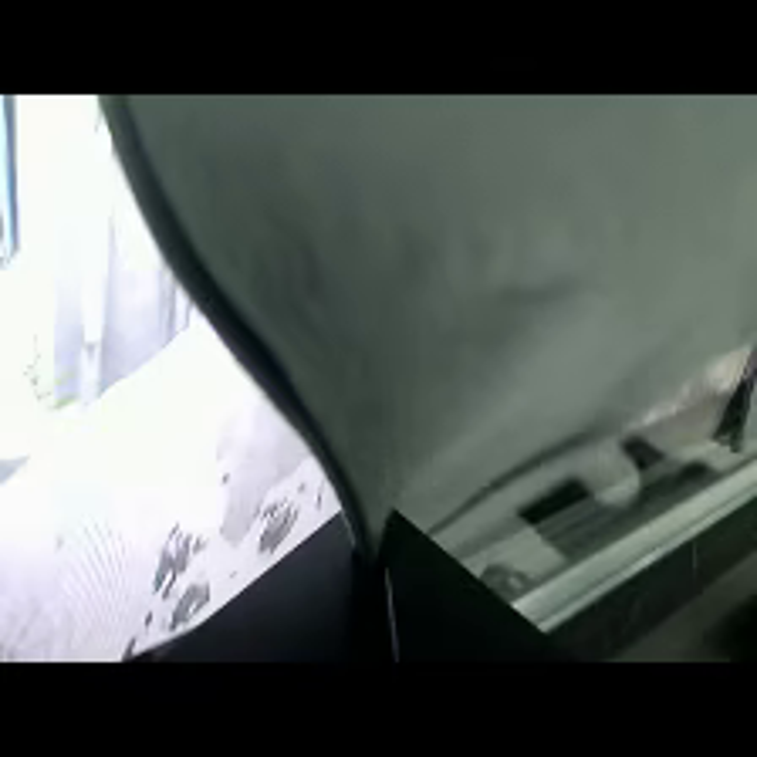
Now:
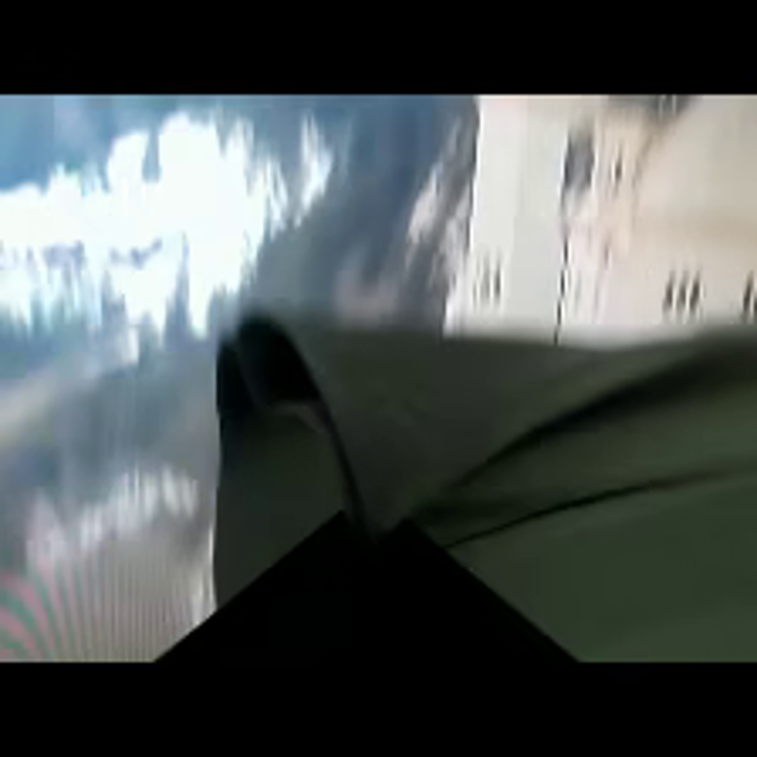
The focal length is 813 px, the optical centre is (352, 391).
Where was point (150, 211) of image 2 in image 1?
out of view
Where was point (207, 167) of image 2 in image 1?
out of view
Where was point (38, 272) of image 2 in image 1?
out of view
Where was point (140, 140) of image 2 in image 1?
out of view
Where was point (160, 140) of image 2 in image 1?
out of view
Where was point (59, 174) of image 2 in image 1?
out of view
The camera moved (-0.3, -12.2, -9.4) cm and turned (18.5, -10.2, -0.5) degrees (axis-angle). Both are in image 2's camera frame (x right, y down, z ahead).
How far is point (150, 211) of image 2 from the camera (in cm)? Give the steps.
Match in image 1: out of view, so can't triangulate
Estimated depth ≈ 22.8 cm
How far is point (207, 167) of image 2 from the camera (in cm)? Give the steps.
Match in image 1: out of view, so can't triangulate
Estimated depth ≈ 23.3 cm
